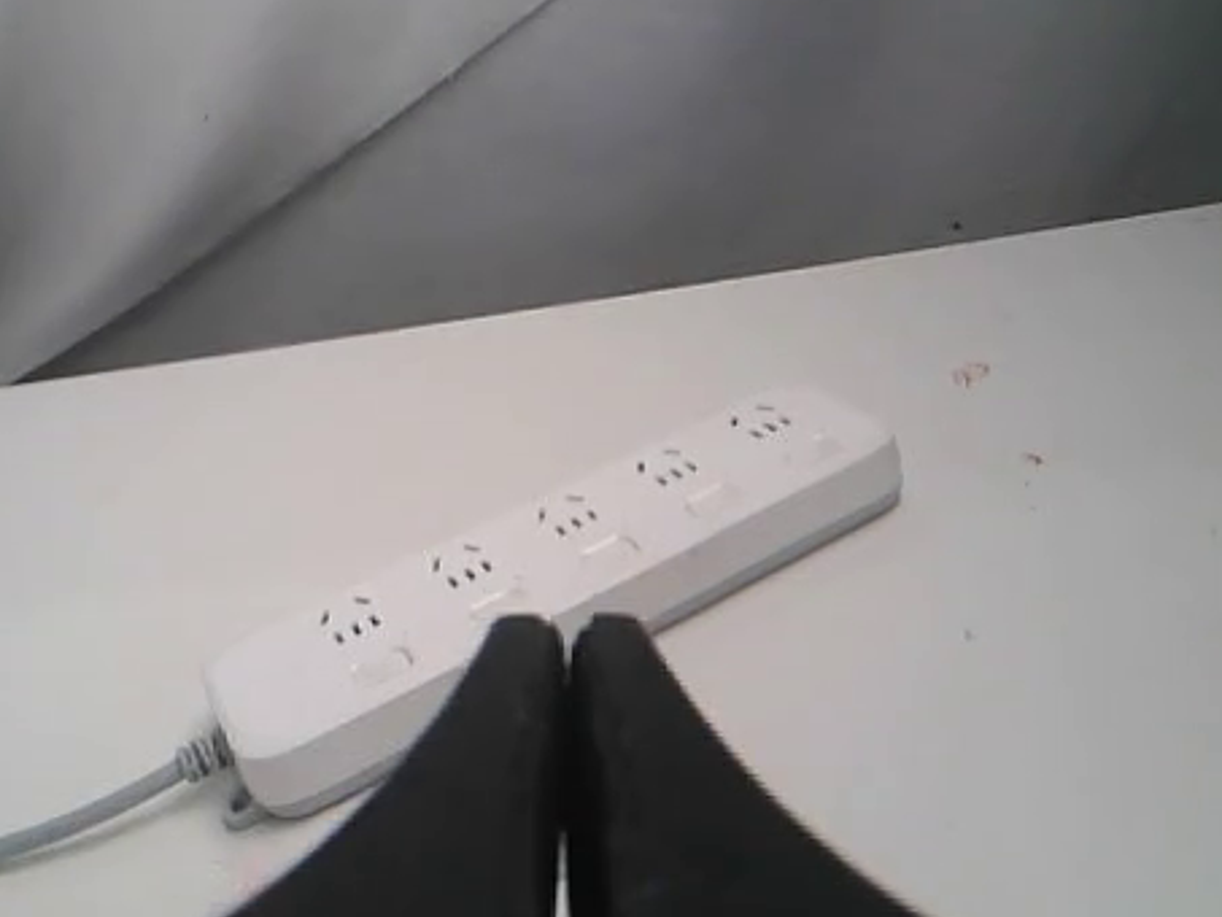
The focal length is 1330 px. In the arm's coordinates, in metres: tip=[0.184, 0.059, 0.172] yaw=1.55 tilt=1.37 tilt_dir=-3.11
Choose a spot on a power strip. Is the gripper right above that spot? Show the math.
Power strip: at (565, 570)
Spot straight below the gripper: below the image
Offset right in the image ≈ -0.036 m
Offset up in the image ≈ 0.261 m
Image right, in the arm's axes = (cos(yaw), sin(yaw)) = (cos(1.55), sin(1.55)) = (0.021, 1.000)
Image up, in the arm's axes = (-sin(yaw), cos(yaw)) = (-1.000, 0.021)
Move = offset right * image right + offset up * image up = -0.036 * (0.021, 1.000) + 0.261 * (-1.000, 0.021) = (-0.262, -0.031) m
Goal = tip + move = (0.184, 0.059) + (-0.262, -0.031) = (-0.078, 0.028) m
Length of the move = sqrt((-0.262)^2 + (-0.031)^2) = 0.264 m
Lined up (within 0.02 m)? 0.264 >= 0.02, so no
